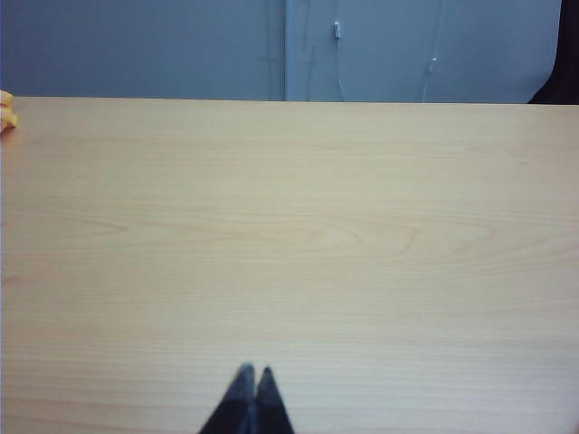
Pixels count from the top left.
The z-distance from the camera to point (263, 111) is sixty-eight centimetres.
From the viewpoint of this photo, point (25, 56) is two hundred five centimetres away.
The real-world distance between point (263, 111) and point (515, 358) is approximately fifty-three centimetres.
